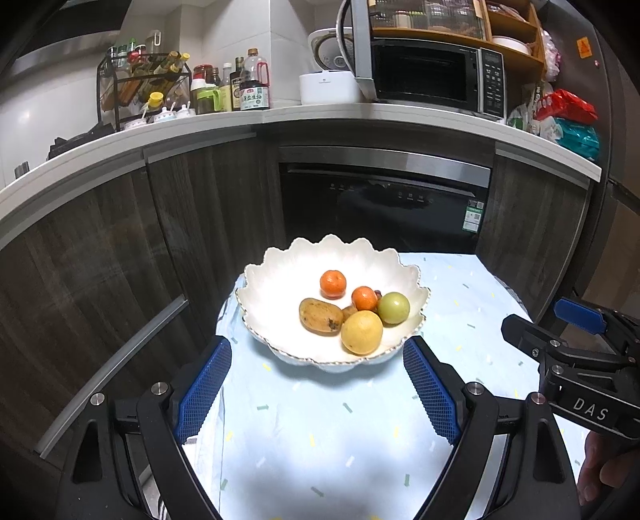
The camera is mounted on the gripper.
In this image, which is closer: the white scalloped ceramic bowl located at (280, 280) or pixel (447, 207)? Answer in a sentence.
It's the white scalloped ceramic bowl located at (280, 280).
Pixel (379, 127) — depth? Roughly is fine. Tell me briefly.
Roughly 51cm.
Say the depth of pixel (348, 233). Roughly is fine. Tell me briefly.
Depth: 71cm.
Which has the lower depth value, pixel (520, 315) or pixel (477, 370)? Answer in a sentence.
Pixel (477, 370) is closest.
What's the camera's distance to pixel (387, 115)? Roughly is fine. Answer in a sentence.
It's 46cm away.
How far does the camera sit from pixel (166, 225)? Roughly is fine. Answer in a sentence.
It's 44cm away.
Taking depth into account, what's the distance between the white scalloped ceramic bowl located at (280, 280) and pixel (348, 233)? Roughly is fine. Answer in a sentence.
They're about 36cm apart.
